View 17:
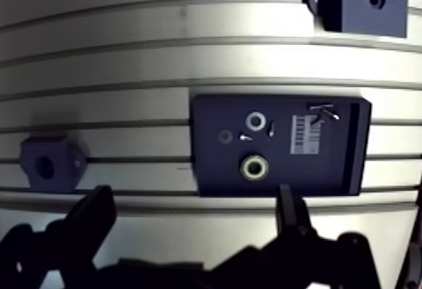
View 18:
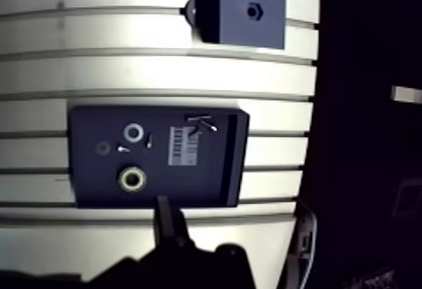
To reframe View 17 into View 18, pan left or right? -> right
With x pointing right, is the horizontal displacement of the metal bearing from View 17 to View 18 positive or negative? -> negative
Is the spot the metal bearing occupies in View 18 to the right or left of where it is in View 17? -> left
